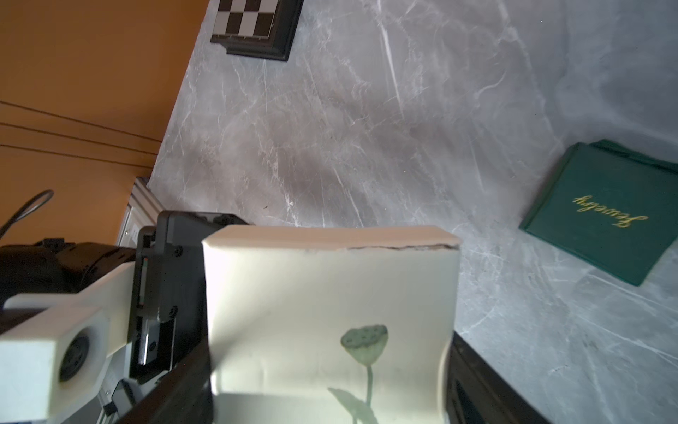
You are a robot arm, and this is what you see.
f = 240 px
1. How far must the fingertips go to be at the dark green box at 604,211?
~25.7 cm
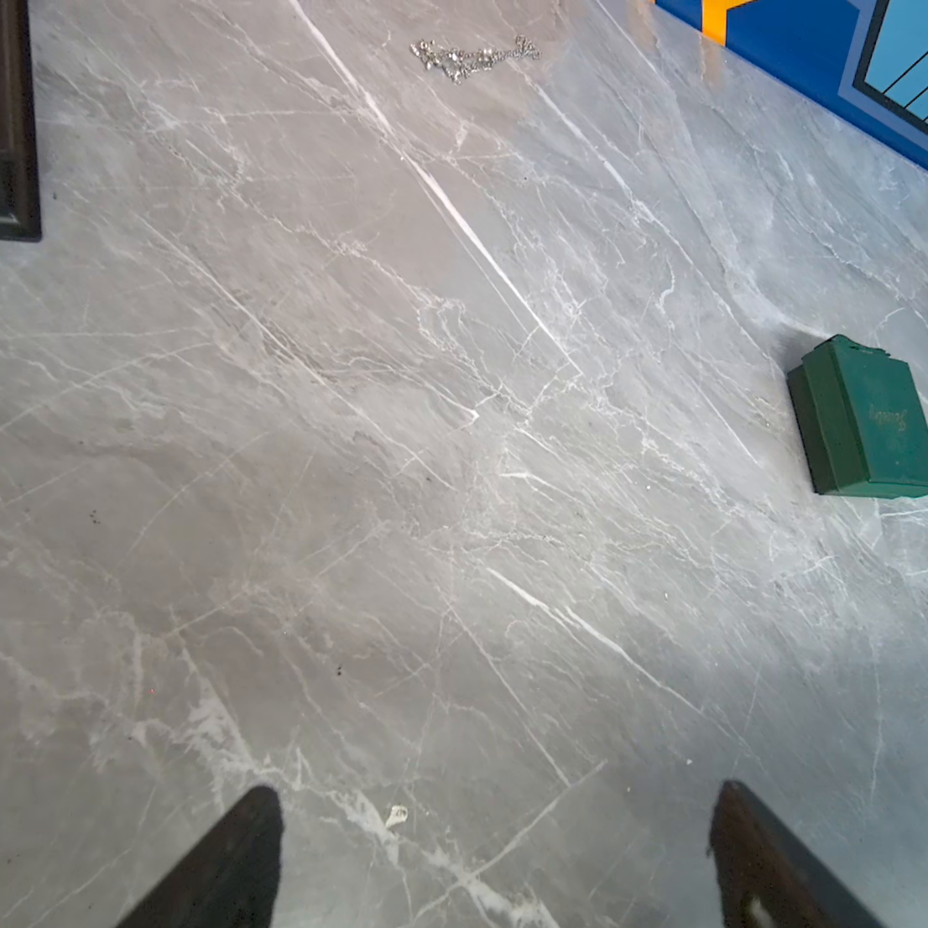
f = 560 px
2. How far must the fingertips go to be at the box at 857,404?
~34.1 cm
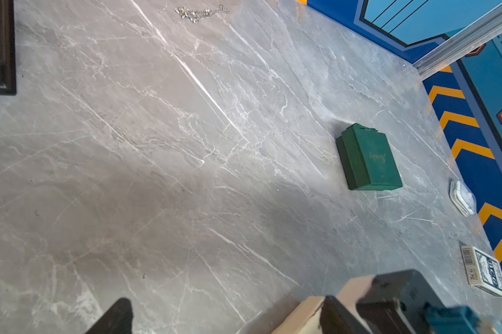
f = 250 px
3. How far must the fingertips go to be at the box at 371,172?
~32.5 cm
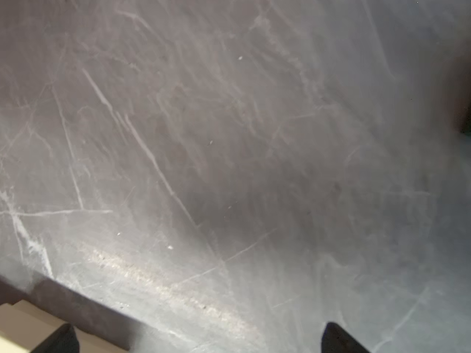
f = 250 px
4. How far must the fingertips go to be at the box at 13,328?
~12.4 cm
